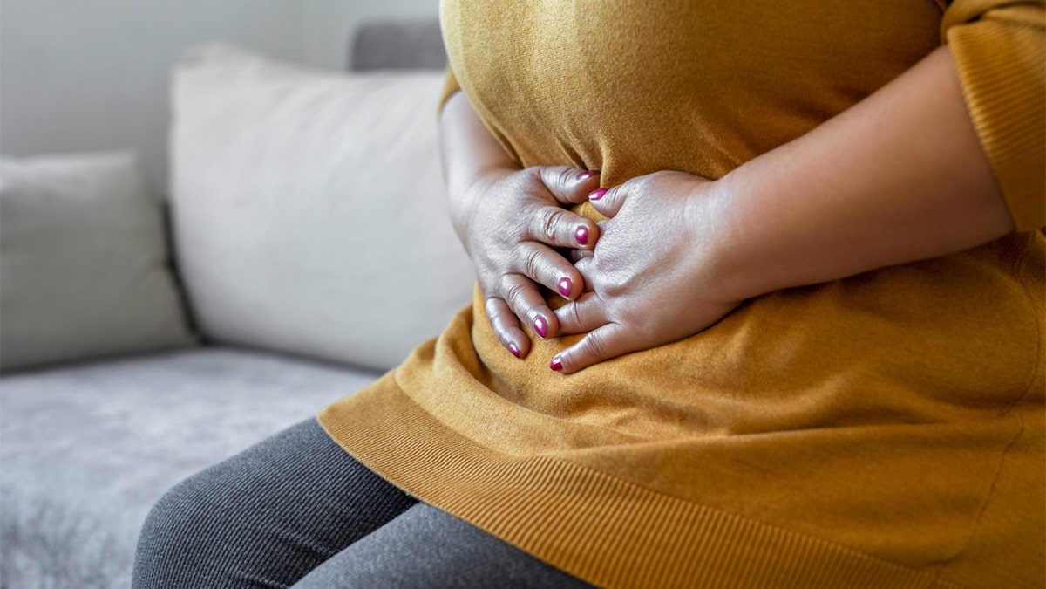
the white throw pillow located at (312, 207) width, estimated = 53 centimetres
